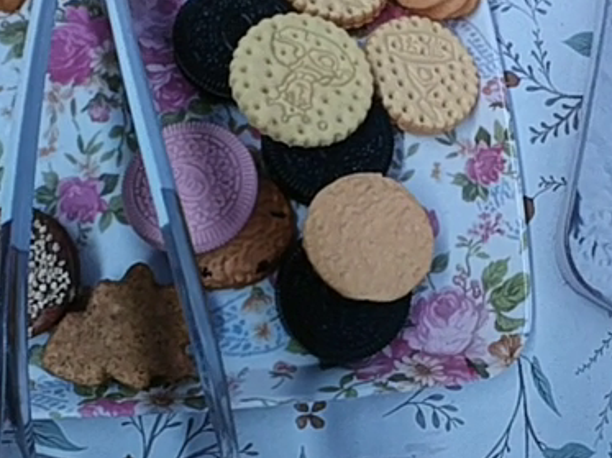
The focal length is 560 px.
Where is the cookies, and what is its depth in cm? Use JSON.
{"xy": [297, 77], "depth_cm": 17.1}
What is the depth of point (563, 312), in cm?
20.5
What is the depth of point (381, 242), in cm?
17.3
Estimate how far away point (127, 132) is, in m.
0.186
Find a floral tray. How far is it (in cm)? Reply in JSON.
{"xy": [466, 168], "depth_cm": 19.9}
